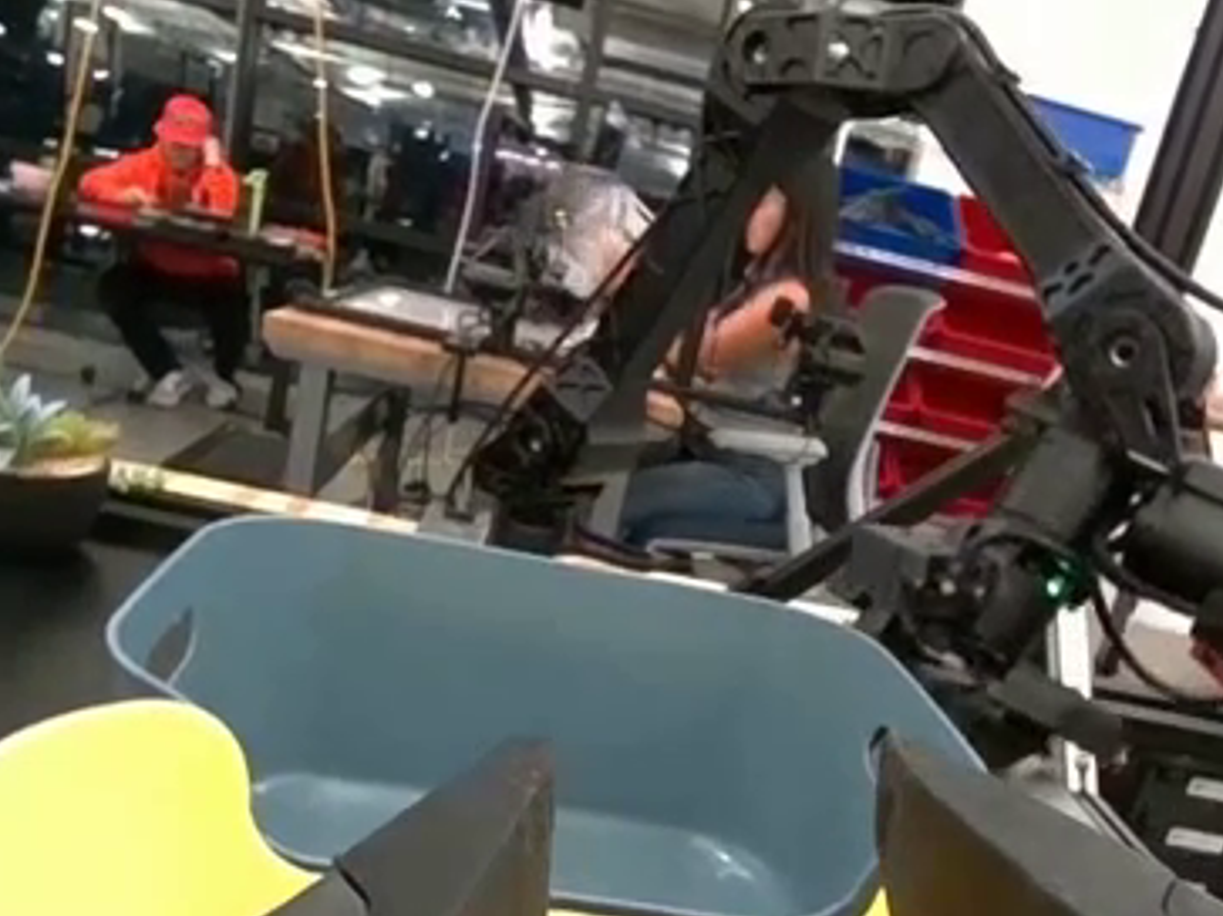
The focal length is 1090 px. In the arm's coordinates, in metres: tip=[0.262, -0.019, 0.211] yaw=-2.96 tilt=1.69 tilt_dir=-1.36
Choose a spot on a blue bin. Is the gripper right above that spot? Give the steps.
Blue bin: at (382, 648)
Where the gripper would land: below the picture
Error right in the picture: about -0.099 m
Error up in the picture: about 0.365 m
Picture right, in the arm's axes = (cos(yaw), sin(yaw)) = (cos(-2.96), sin(-2.96)) = (-0.984, -0.181)
Picture up, in the arm's axes = (-sin(yaw), cos(yaw)) = (0.181, -0.984)
Move = error right * picture right + error up * picture up = -0.099 * (-0.984, -0.181) + 0.365 * (0.181, -0.984) = (0.163, -0.341) m
Goal = tip + move = (0.262, -0.019) + (0.163, -0.341) = (0.425, -0.360) m
Distance to move = sqrt(0.163^2 + (-0.341)^2) = 0.378 m
Lined up (within 0.02 m)? 0.378 >= 0.02, so no
